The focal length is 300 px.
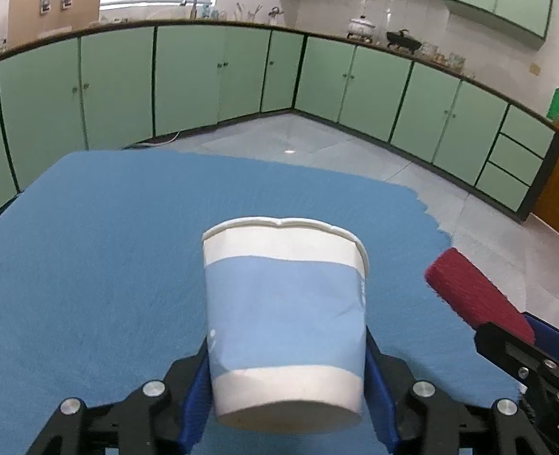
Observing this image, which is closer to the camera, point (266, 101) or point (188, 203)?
point (188, 203)

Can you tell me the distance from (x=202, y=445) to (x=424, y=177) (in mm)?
2020

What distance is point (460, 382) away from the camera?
0.158 metres

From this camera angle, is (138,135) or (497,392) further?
(138,135)

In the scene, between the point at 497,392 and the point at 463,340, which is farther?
the point at 463,340

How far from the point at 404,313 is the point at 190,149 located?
1.638 m

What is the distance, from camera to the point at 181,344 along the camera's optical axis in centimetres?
16.9

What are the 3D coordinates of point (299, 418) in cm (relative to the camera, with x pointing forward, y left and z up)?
(7.6, -0.6, -5.8)

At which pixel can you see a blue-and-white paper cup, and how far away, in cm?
(288, 331), 8.0 cm

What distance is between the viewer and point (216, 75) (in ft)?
5.446

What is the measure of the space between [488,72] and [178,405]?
2.669 meters

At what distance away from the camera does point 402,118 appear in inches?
74.55

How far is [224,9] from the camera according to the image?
6.143 ft

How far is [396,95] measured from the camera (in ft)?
6.069

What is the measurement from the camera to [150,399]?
6.3 cm

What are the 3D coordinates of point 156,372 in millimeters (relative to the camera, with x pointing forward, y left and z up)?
(150, 74, -84)

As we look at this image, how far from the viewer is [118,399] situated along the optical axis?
0.430 feet

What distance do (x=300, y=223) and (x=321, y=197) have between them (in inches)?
9.07

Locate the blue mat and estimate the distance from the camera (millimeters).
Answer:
(95,258), 214 millimeters
